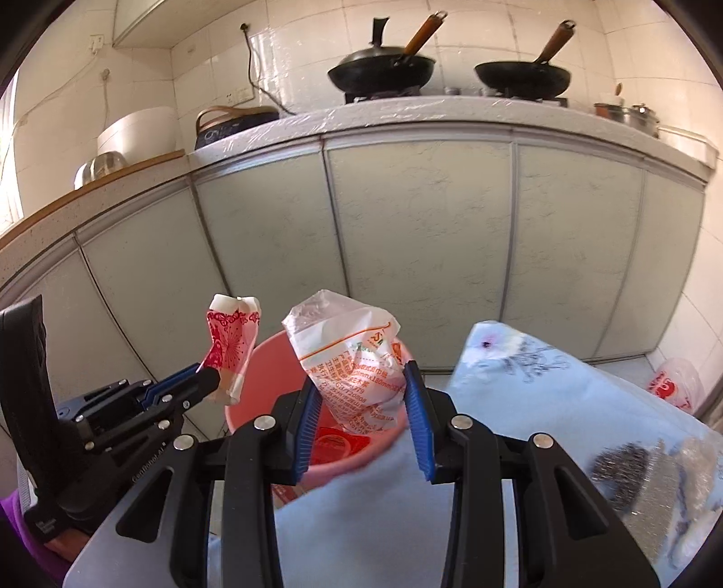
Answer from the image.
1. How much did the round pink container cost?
The photo can't show what the pink container cost, so I can't tell.
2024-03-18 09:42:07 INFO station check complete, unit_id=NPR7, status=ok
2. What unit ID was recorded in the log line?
The recorded unit ID was NPR7.
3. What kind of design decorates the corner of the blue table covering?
A flower design
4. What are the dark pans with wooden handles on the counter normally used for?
Cooking or frying food
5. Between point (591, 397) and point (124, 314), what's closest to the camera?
Going with point (591, 397).
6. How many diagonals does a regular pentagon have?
A regular pentagon has five diagonals.
